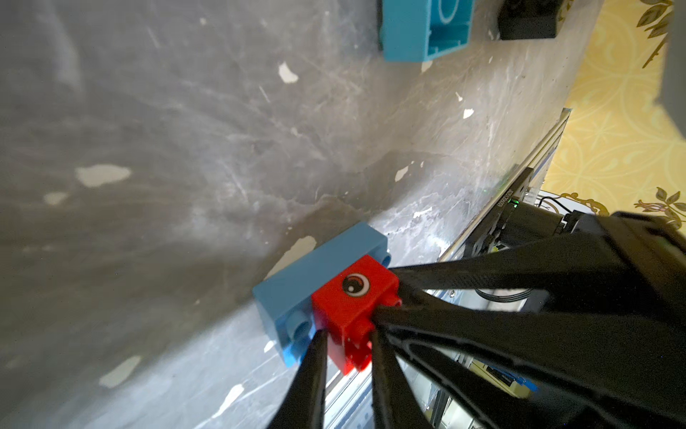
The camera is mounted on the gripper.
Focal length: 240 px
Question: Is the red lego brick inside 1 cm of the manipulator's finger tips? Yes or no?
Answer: no

